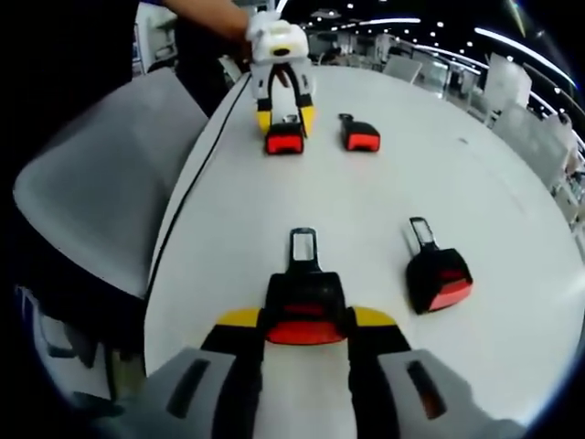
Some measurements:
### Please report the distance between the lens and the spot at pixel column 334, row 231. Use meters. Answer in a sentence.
The camera sees the spot at pixel column 334, row 231 at a depth of 0.166 m.

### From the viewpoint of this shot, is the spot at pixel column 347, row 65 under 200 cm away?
No

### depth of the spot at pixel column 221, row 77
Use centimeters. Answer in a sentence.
The spot at pixel column 221, row 77 is at a depth of 83.6 cm.

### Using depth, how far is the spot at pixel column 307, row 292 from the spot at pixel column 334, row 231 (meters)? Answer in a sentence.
Between the spot at pixel column 307, row 292 and the spot at pixel column 334, row 231, the distance is 0.068 m.

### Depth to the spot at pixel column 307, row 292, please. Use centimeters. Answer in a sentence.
The distance from the camera to the spot at pixel column 307, row 292 is 11.4 cm.

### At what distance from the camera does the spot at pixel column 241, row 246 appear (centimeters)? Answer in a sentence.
From the viewpoint of this photo, the spot at pixel column 241, row 246 is 16.0 cm away.

